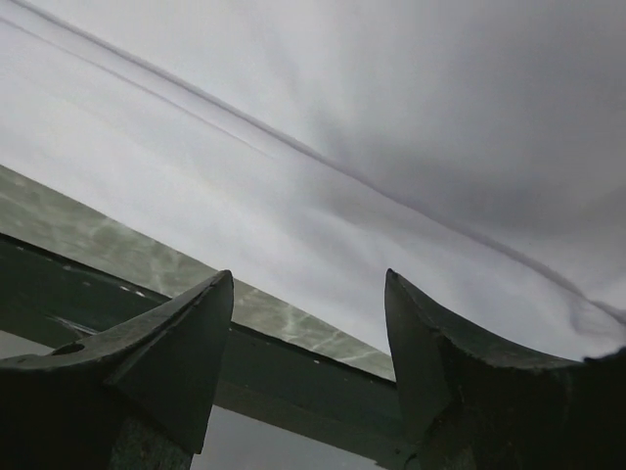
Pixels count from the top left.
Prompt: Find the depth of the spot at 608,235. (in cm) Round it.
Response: 17

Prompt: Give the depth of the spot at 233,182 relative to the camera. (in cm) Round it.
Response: 19

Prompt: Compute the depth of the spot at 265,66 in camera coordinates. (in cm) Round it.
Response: 15

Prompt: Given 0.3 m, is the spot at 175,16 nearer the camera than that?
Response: yes

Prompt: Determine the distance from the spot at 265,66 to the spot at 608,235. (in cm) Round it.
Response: 17

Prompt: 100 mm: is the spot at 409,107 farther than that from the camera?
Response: yes

